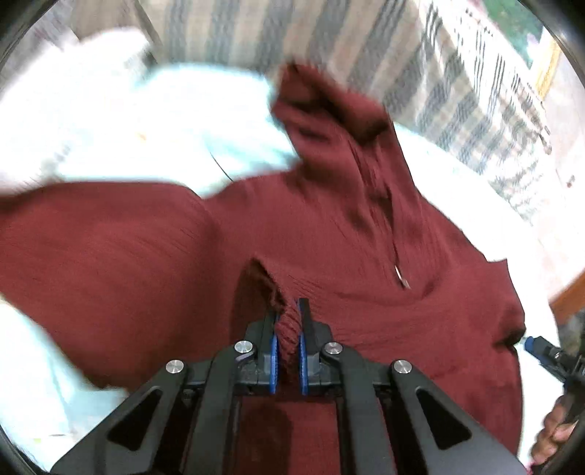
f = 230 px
**Question:** Tell me how far into the scene the spot at 152,178 sits, measured from the camera. (in millimetres) Answer in JSON.
**Answer:** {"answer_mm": 192}

**Question:** distance the pale blue printed bed sheet seen at 205,110 and the dark red ribbed knit garment seen at 256,238
(in millimetres) Answer in JSON.
**Answer:** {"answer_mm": 214}

**Question:** How far is the pale blue printed bed sheet seen at 205,110 from where the picture was taken, in millimetres? Answer in JSON.
**Answer:** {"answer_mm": 247}

**Question:** Between the dark red ribbed knit garment seen at 256,238 and the spot at 439,208, which is further from where the shot was taken? Answer in JSON.
**Answer:** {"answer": "spot at 439,208"}

**Question:** How far is the spot at 393,131 from where the picture was taken, in millimetres? Answer in JSON.
**Answer:** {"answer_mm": 263}

**Question:** Distance between the spot at 439,208 and the spot at 458,201 please
(in millimetres) Answer in JSON.
**Answer:** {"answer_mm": 85}

**Question:** The spot at 208,133 further away than the spot at 458,201? Answer in JSON.
**Answer:** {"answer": false}

